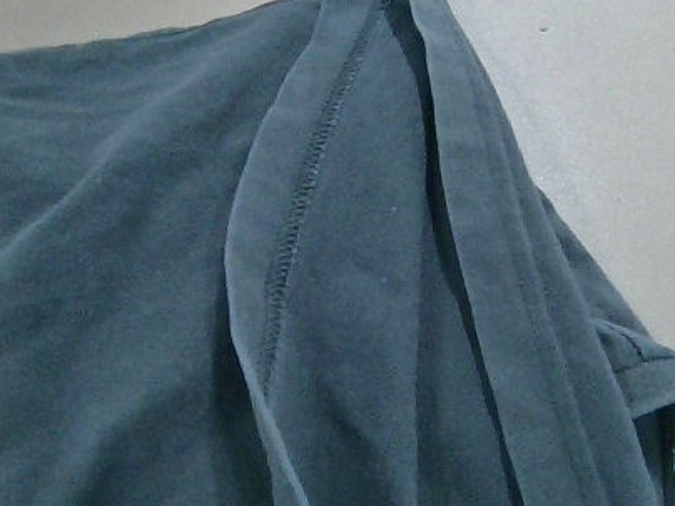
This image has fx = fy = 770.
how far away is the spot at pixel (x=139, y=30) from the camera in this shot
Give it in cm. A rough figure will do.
around 30 cm
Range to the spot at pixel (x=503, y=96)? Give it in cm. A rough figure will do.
around 29 cm
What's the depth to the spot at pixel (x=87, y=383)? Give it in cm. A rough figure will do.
around 21 cm
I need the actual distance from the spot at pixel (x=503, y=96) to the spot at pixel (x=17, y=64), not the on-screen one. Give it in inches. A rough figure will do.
around 7 in
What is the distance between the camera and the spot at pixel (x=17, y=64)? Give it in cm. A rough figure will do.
around 28 cm
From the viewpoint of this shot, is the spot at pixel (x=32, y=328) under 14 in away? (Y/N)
Y
